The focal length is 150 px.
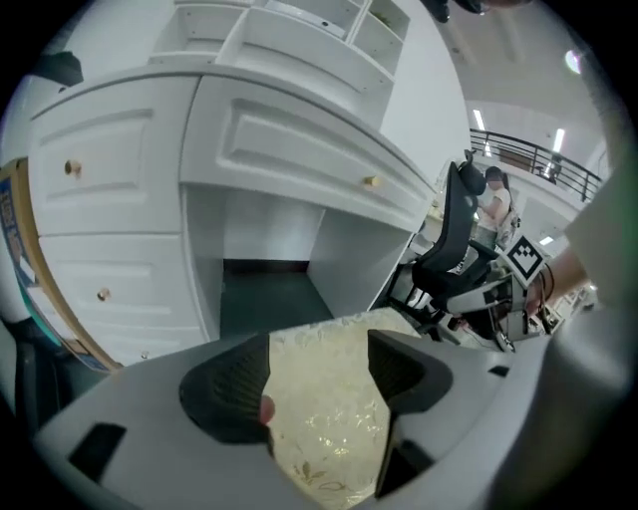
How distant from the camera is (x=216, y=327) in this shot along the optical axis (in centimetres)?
47.5

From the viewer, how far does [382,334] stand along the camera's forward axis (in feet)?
0.263

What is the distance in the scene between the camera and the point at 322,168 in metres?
0.220

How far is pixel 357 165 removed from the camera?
9.46 inches

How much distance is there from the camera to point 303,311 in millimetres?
811

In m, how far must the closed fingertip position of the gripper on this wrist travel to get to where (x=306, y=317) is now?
0.732

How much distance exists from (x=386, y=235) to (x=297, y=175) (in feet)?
1.481

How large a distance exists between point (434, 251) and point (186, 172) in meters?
0.912

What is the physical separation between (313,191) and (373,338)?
221 mm

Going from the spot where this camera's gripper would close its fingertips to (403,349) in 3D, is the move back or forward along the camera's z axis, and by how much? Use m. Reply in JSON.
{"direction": "back", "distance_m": 0.054}

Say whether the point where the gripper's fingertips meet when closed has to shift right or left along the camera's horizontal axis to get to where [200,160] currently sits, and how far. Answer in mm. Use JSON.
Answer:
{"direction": "left", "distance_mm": 157}

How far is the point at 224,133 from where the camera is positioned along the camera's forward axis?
14.1 centimetres

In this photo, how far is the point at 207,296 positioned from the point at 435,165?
2071 millimetres

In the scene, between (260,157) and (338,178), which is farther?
(338,178)

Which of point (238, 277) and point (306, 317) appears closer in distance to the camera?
point (306, 317)

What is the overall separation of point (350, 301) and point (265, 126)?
2.397ft

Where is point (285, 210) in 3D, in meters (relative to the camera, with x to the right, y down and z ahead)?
(-0.185, -0.263, 0.834)

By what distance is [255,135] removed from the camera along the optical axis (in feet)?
0.519

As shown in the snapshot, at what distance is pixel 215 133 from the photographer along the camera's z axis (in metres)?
0.136

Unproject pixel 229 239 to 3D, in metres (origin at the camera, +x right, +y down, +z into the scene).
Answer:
(-0.497, -0.095, 0.778)

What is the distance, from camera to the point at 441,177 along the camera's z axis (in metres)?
1.316

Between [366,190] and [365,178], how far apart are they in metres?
0.025

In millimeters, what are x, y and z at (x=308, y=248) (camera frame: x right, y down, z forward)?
(-65, -54, 1050)

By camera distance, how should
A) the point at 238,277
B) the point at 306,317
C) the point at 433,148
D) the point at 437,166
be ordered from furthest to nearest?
the point at 437,166, the point at 433,148, the point at 238,277, the point at 306,317

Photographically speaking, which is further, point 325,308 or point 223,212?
point 325,308

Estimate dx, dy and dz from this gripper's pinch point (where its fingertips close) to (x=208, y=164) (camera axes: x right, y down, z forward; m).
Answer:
(-0.148, -0.172, 0.041)

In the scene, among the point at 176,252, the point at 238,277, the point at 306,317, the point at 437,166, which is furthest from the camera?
the point at 437,166
